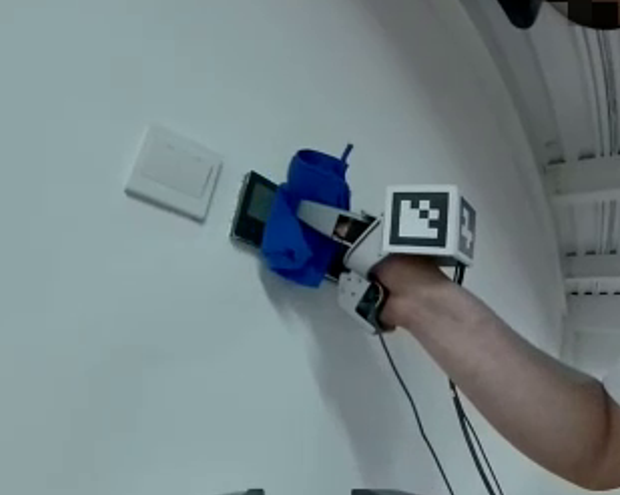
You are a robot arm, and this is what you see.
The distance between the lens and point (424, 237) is 27.4 cm.
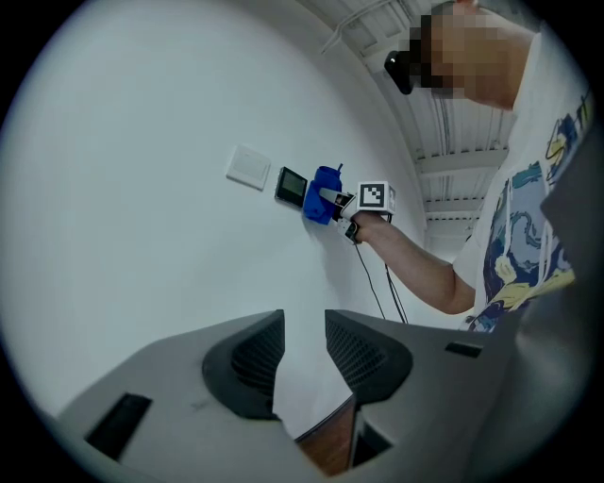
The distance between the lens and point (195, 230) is 23.1 cm.
